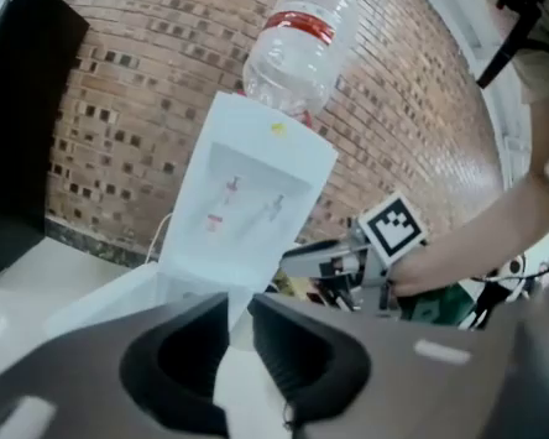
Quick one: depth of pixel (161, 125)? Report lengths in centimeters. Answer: 58.1
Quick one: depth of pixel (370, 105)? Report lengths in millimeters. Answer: 841
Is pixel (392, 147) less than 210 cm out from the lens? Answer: Yes.
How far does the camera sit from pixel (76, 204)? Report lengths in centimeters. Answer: 55.3
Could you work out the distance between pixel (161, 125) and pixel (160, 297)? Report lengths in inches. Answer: 24.6
